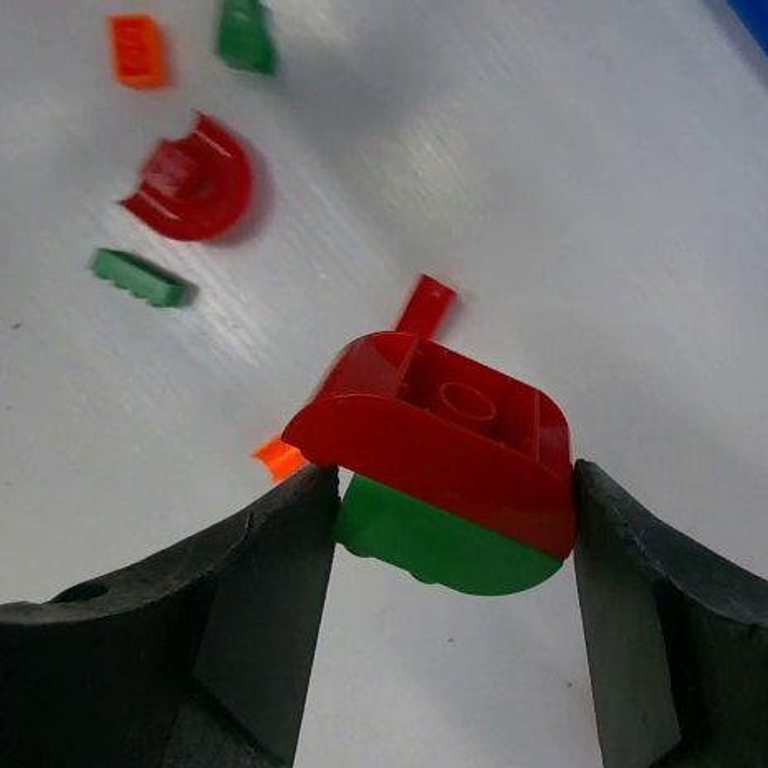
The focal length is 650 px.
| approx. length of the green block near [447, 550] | 44 millimetres |
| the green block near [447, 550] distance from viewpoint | 136 millimetres |
